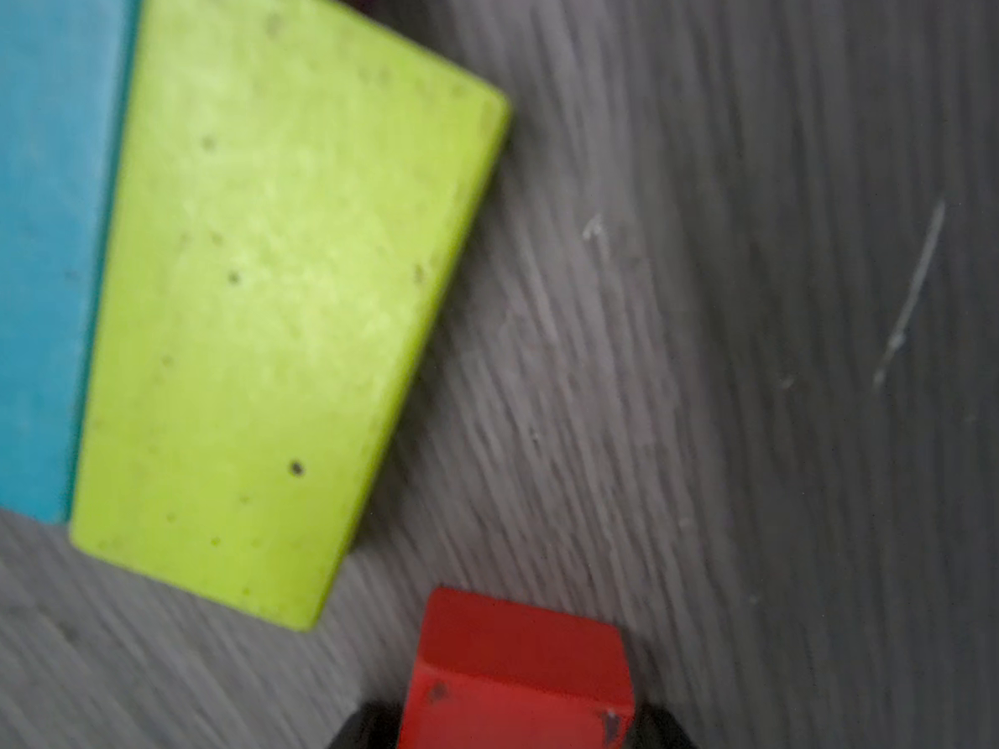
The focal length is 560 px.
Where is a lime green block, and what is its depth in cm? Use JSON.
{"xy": [310, 144], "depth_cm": 5.0}
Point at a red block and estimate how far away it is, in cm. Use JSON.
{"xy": [517, 714], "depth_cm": 7.5}
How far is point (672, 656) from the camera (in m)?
0.087
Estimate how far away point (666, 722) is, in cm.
8.7
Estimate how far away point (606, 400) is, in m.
0.071
